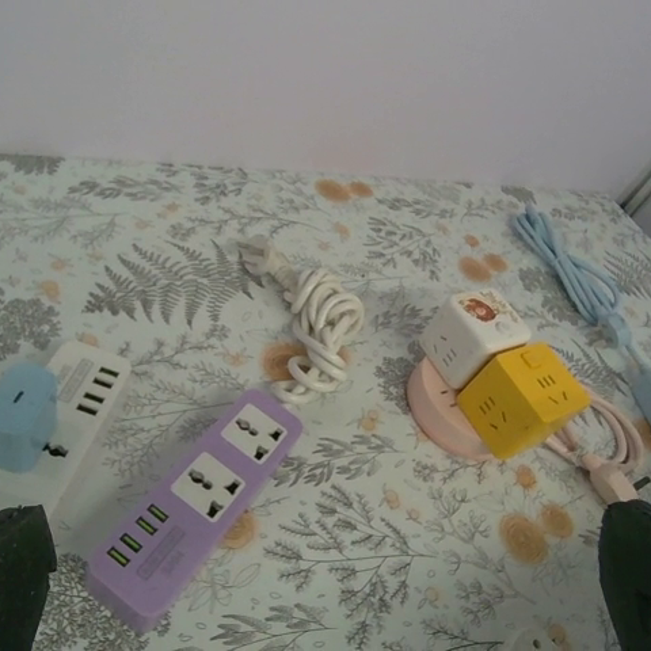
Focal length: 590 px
Measured from the white power strip seen at (90,372), is the purple power strip seen at (153,552) up or down in the camera frame? Answer: Down
Check this for me: is the white cube seen at (478,328) wider than 0.2 m? Yes or no? Answer: No
With the gripper camera fixed, should the white power strip seen at (90,372) be shifted right or left to centre it horizontally? Answer: Right
Judging by the image, which way, down or up, should the plug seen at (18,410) go to reach the purple power strip seen at (153,552)? Answer: Down
In comparison with the white power strip seen at (90,372), is the white cube seen at (478,328) positioned left or right in the photo? Answer: Right
Can you confirm whether the purple power strip seen at (153,552) is wider than 0.067 m? Yes or no? Answer: No
Someone wants to drag the plug to the purple power strip seen at (153,552). Do they drag it right or left in the picture? Answer: Right
